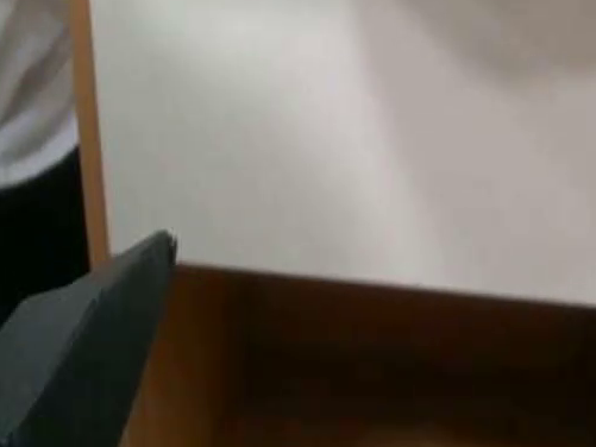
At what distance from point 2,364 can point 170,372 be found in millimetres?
328

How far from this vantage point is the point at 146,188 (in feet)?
0.961

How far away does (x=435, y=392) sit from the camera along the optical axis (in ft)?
1.906

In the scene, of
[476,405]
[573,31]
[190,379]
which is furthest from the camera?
[476,405]

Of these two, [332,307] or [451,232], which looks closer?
[451,232]

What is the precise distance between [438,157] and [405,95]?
2.7 centimetres

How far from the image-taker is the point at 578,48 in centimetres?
23.6

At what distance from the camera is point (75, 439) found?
90mm

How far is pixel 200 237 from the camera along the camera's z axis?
29.6 centimetres

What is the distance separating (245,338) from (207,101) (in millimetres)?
362

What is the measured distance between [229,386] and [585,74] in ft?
1.326

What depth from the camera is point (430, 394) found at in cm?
57.7

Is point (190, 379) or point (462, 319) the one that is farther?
point (462, 319)

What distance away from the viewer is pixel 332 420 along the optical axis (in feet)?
1.810

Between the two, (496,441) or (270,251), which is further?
(496,441)

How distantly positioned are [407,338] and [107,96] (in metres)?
0.427

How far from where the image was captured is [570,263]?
267 millimetres

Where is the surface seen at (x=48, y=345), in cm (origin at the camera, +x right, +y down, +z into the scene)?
(-3.8, 1.4, 9.2)

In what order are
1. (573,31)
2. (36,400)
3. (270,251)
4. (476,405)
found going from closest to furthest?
1. (36,400)
2. (573,31)
3. (270,251)
4. (476,405)

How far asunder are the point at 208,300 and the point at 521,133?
30.3 cm

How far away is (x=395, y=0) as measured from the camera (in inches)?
9.61

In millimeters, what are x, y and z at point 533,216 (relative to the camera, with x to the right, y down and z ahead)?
(111, -3, 263)

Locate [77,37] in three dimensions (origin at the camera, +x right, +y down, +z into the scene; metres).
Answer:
(-0.101, -0.065, 0.281)
